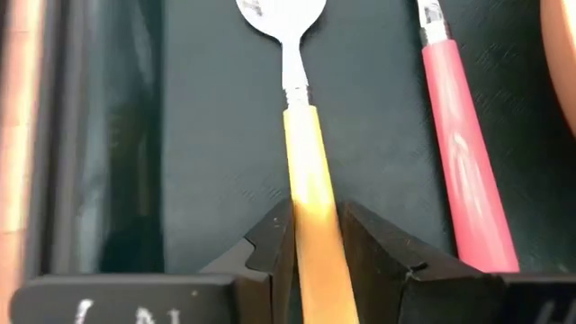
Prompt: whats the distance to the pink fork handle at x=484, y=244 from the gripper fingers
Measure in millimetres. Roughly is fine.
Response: 59 millimetres.

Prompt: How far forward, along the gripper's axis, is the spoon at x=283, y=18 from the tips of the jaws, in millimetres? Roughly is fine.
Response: 50 millimetres.

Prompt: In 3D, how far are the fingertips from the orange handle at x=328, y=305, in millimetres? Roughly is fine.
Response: 31 millimetres.

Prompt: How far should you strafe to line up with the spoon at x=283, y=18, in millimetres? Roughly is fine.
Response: 14 millimetres to the left.

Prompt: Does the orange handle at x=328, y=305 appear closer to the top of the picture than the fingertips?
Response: No.

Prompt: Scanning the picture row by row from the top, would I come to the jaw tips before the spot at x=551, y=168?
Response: No.

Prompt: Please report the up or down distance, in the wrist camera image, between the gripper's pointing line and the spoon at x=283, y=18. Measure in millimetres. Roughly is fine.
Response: 73 millimetres up.

